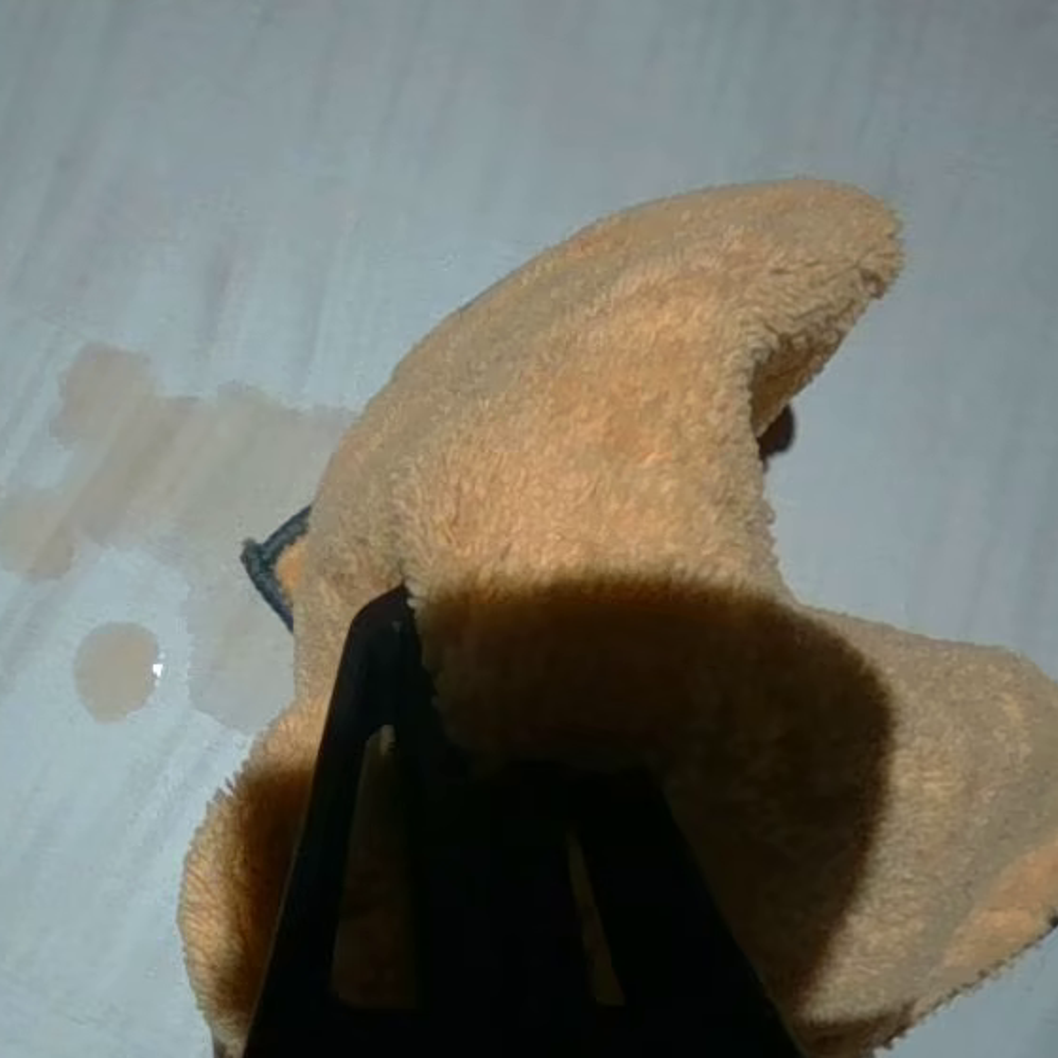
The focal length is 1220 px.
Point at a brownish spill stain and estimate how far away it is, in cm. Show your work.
Position in the image: (120, 663)
Opposite edges: (118, 623), (118, 720)
Apparent size = 720 - 623 = 97 px
Real size ≈ 2.1 cm
Depth = focal length × real size / apparent size = 1220 × 2.1 / 97 = 26.4 cm
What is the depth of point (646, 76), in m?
0.26
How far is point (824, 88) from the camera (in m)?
0.26
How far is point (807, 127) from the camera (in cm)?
25.5
